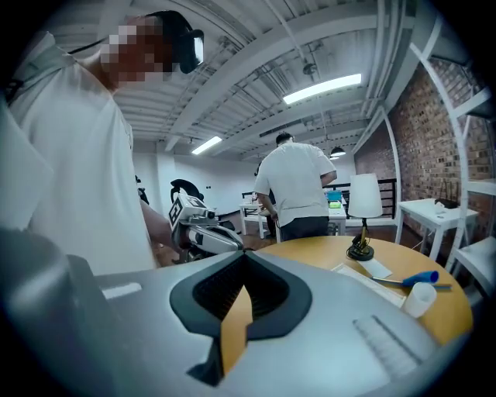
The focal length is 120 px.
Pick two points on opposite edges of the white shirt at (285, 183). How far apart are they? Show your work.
True size ≈ 51.9 cm
Endpoints: (256, 179), (322, 189)
Size in the image = sqrt((322 - 256)^2 + (189 - 179)^2) = 67 px
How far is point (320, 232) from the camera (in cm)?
79.3
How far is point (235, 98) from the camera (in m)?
2.308
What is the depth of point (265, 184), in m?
0.931
